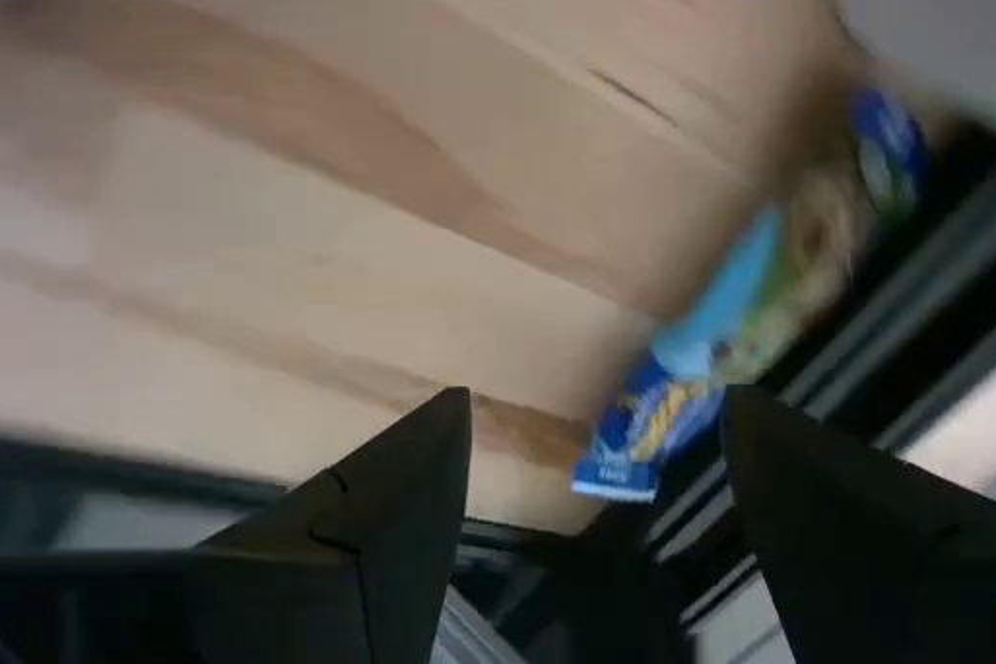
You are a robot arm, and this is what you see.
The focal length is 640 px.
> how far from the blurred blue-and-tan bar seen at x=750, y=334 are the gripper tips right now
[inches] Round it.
Approximately 4 inches.
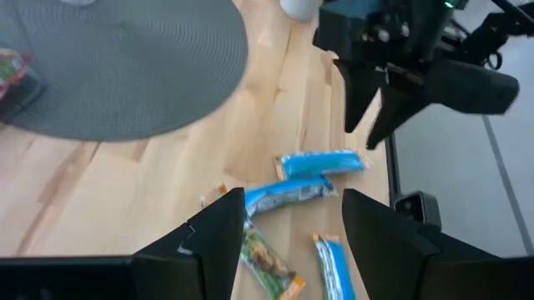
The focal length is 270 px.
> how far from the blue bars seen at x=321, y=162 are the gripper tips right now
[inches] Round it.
Approximately 9 inches.
